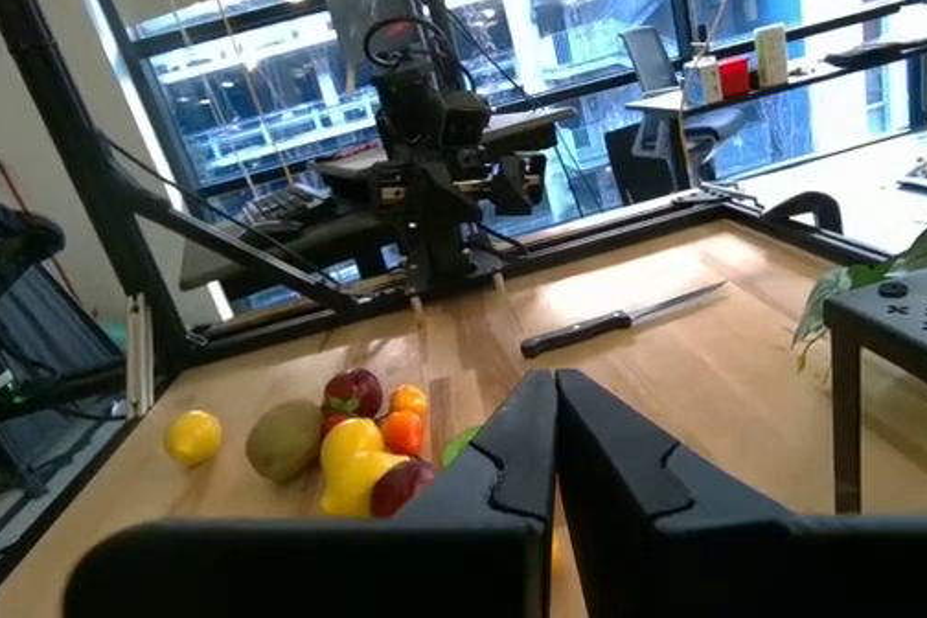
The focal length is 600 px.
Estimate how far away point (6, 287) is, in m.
0.839
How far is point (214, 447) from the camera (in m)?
0.510
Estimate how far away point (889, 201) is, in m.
3.072
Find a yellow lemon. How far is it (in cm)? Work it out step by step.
Position in the image: (195, 433)
Endpoints: (194, 411), (194, 464)
Apparent span = 464 - 411 = 53 px
Real span ≈ 4.4 cm
Distance from the camera = focal length · real span / apparent span = 600 · 4.4 / 53 = 49.8 cm
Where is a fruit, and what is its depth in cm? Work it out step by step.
Position in the image: (286, 431)
Endpoints: (264, 416), (309, 462)
Apparent span = √((309 - 264)² + (462 - 416)²) = 64 px
Real span ≈ 5.0 cm
Distance from the camera = focal length · real span / apparent span = 600 · 5.0 / 64 = 46.9 cm
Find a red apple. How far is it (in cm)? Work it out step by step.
Position in the image: (352, 389)
Endpoints: (324, 392), (381, 392)
Apparent span = 381 - 324 = 57 px
Real span ≈ 4.6 cm
Distance from the camera = focal length · real span / apparent span = 600 · 4.6 / 57 = 48.4 cm
